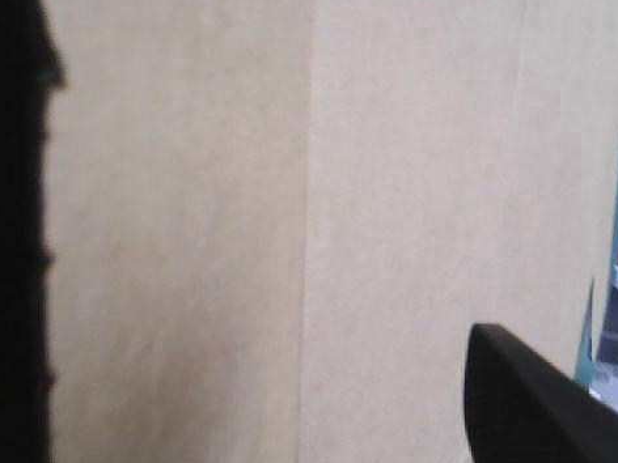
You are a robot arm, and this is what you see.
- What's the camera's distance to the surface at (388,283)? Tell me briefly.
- From where the picture was taken, the surface at (388,283) is about 0.186 meters away.
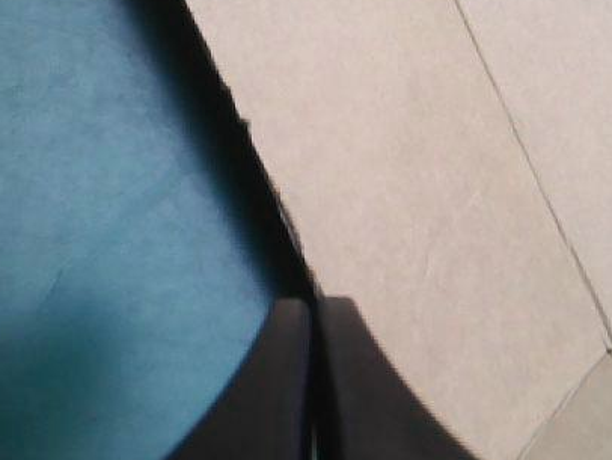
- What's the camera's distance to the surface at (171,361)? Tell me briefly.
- From where the picture was taken, the surface at (171,361) is about 0.197 meters away.
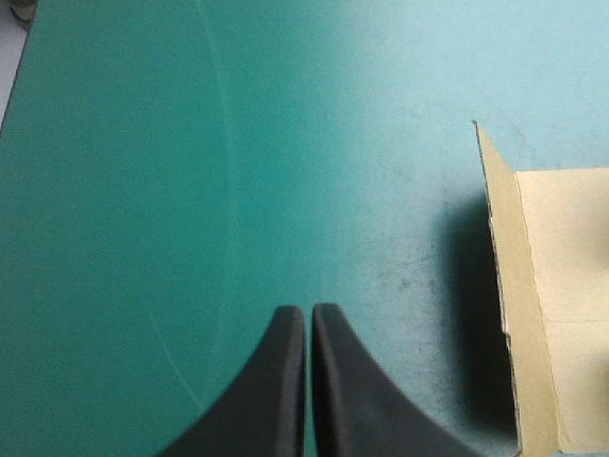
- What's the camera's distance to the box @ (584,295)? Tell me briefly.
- From where the picture was taken, the box @ (584,295) is about 0.339 meters away.
